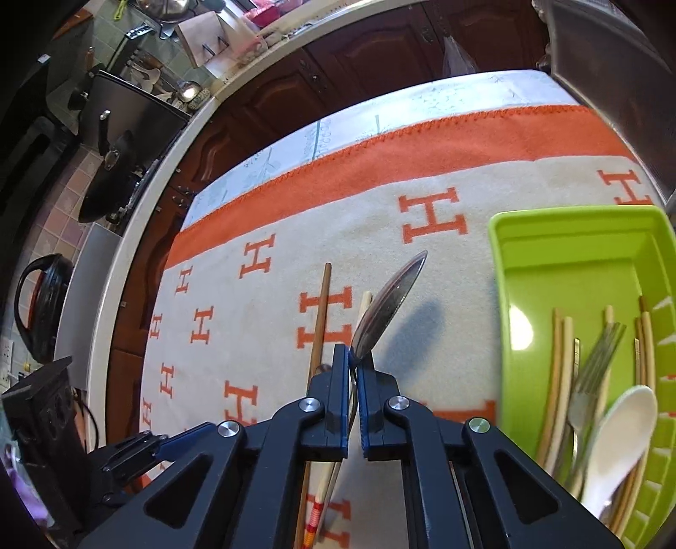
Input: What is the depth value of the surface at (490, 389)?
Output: Approx. 4.5 in.
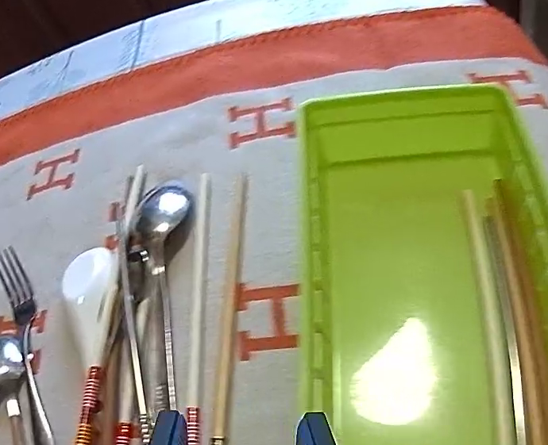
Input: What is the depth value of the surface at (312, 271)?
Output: Approx. 8.4 in.
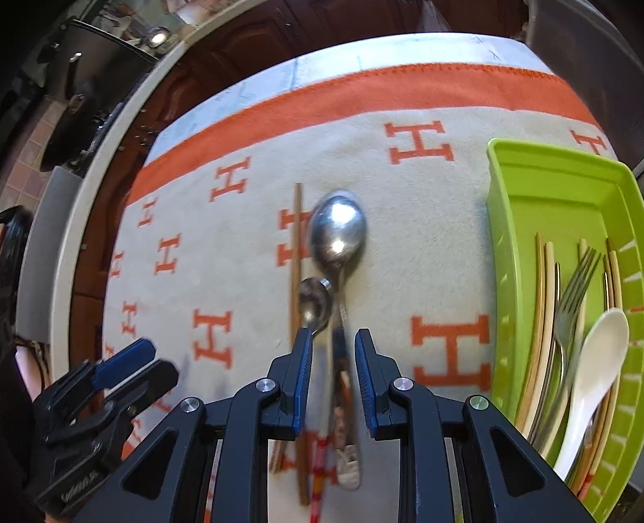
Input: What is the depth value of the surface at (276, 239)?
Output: Approx. 7.2 in.
